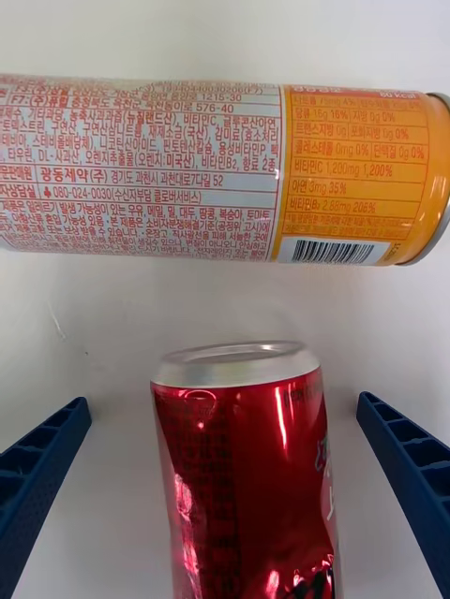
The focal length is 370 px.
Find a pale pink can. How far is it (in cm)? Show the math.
Pixel: (140, 168)
Edges: (220, 259), (227, 82)
Size in the image = √((227 − 220)² + (259 − 82)²) = 177 px
Real size ≈ 4.8 cm
Distance = focal length × real size ÷ size in the image = 370 × 4.8 ÷ 177 = 10.0 cm
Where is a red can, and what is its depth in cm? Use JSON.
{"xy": [249, 468], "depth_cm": 9.1}
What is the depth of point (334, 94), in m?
0.095
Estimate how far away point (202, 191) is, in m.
0.093
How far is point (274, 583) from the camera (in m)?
0.092
